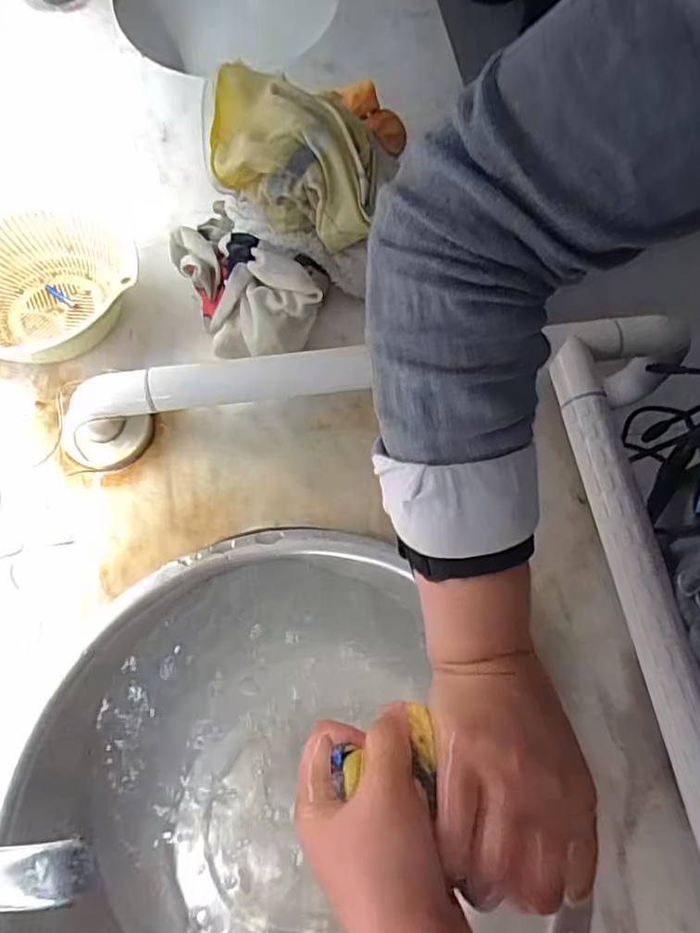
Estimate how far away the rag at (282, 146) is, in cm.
48.3
